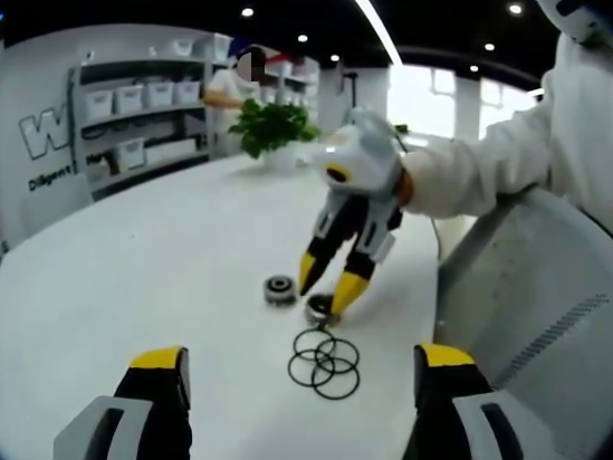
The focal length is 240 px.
1. Give me the depth of point (231, 362). Answer in mm.
197 millimetres
2. Is point (246, 168) nearer to the camera than point (184, 80), or the other way round?
point (246, 168)
3. Estimate, in the real 3D scene, the distance from point (103, 332) to point (441, 78). Answer in mm.
5851 millimetres
